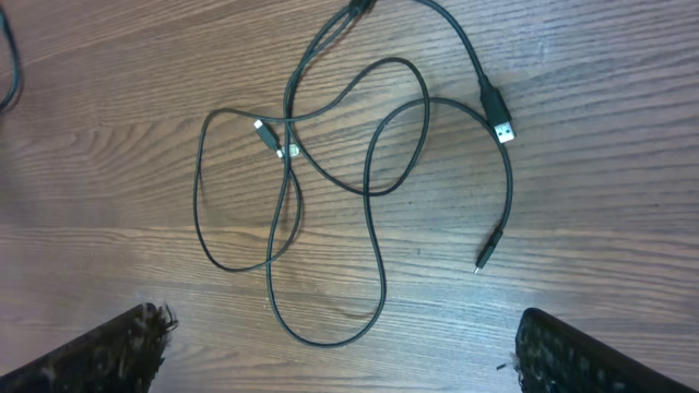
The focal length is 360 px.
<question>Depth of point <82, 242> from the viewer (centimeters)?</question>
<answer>48.1</answer>
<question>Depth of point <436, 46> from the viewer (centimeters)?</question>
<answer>26.6</answer>
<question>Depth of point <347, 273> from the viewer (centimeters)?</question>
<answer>34.7</answer>
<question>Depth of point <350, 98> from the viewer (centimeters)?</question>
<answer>30.0</answer>
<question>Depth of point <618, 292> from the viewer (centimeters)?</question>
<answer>26.8</answer>
